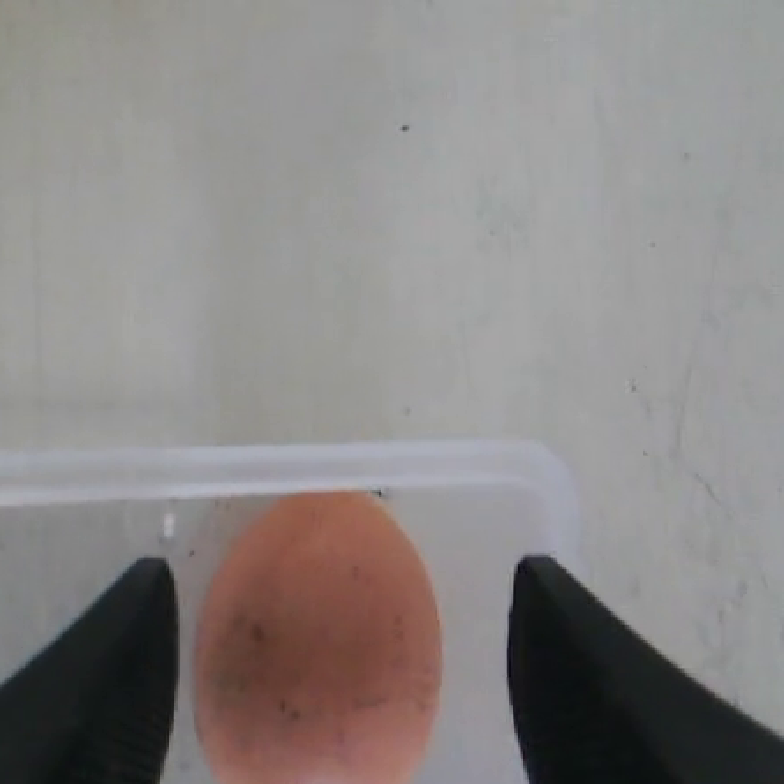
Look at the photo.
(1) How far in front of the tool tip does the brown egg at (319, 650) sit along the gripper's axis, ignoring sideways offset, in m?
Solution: 0.007 m
